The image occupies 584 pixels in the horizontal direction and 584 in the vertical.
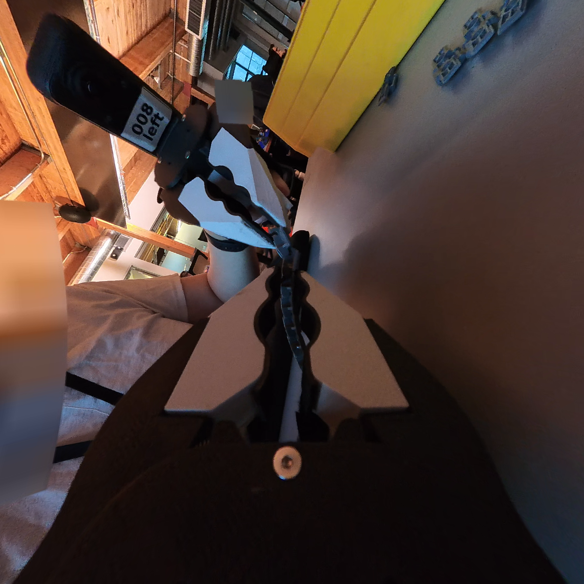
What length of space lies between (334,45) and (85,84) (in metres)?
0.214

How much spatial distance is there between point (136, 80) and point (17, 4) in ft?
11.948

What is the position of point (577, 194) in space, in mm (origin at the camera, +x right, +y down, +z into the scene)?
(93, -32, 80)

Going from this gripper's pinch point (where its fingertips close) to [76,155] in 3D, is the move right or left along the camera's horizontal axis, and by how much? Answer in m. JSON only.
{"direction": "left", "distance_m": 2.949}

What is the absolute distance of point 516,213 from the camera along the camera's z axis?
9.5 centimetres

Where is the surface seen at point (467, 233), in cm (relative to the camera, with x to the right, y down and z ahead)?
(7.9, -2.7, 11.1)

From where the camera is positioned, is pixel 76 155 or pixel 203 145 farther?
pixel 76 155

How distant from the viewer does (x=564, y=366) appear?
69mm

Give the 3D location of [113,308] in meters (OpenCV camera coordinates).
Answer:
(-0.275, 0.025, 0.377)

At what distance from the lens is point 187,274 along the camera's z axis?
12.827 feet

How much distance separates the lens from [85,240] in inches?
179.55

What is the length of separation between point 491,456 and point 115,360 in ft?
1.274

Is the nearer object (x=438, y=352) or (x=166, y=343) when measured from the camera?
(x=438, y=352)

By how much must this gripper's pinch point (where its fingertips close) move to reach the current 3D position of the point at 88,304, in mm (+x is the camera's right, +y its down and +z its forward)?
(-302, 32, 212)

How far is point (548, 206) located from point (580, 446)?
0.248 ft

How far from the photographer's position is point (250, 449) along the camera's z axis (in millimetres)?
52

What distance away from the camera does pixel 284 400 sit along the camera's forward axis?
0.215 metres

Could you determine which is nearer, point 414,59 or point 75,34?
point 75,34

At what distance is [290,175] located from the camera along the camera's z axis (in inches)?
108.42

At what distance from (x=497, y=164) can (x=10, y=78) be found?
413.3 centimetres

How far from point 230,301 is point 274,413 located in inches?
5.61

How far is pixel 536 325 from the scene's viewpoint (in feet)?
0.255

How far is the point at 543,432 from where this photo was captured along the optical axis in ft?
0.223

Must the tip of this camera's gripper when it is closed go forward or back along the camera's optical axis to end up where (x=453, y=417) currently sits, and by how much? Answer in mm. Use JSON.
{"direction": "back", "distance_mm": 91}

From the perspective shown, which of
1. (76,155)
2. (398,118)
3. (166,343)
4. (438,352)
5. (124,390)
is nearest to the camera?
(438,352)

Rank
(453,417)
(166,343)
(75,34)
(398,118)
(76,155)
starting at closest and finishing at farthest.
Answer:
(453,417) → (75,34) → (398,118) → (166,343) → (76,155)

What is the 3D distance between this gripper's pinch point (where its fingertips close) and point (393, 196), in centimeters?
9.4
